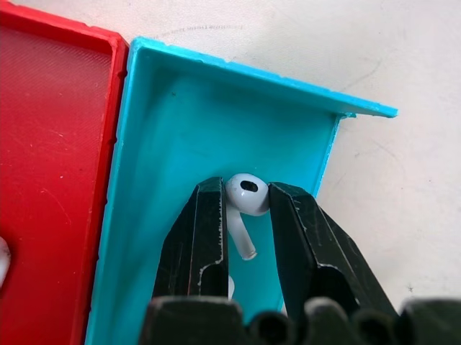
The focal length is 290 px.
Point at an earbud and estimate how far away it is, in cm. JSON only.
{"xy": [246, 192], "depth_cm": 9.4}
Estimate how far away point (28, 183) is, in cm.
10.0
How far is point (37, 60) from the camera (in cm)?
9.0
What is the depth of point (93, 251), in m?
0.090
